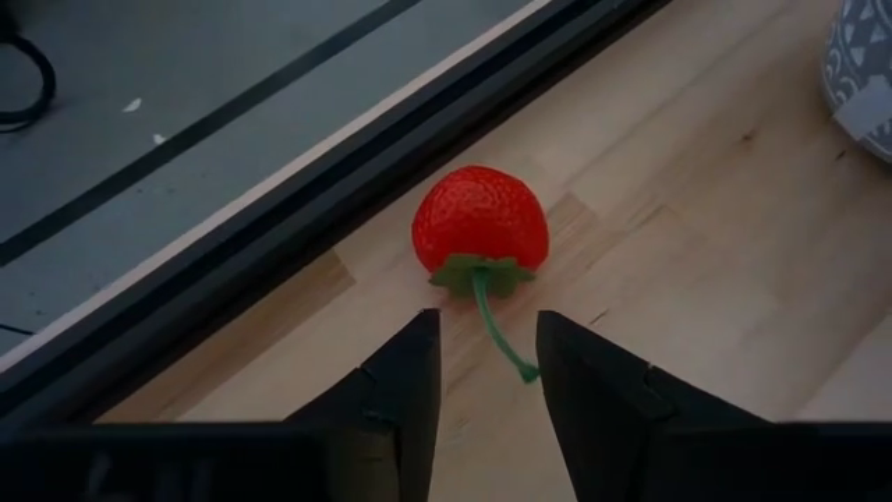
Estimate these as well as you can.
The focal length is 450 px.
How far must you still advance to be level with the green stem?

2 centimeters.

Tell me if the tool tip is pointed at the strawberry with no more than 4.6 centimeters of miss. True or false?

True.

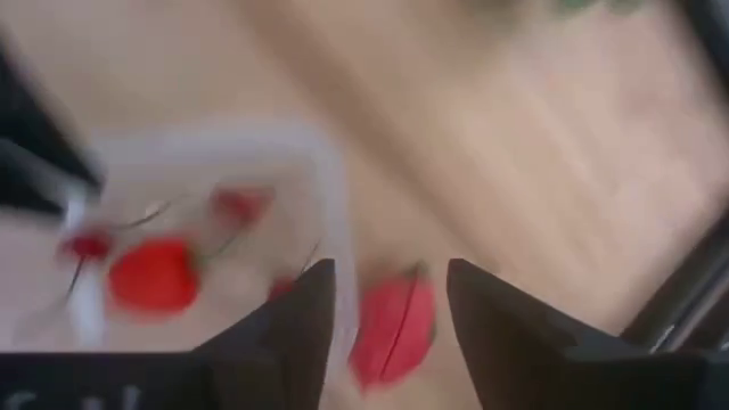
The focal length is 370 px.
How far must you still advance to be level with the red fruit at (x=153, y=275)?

6 centimeters.

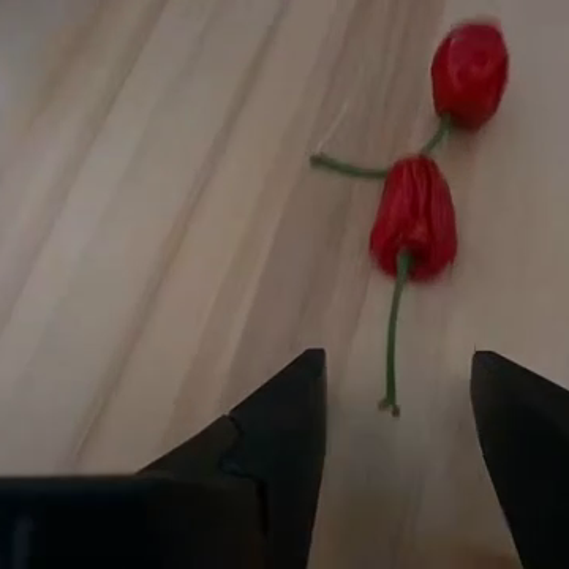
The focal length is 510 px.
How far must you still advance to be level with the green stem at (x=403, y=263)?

2 centimeters.

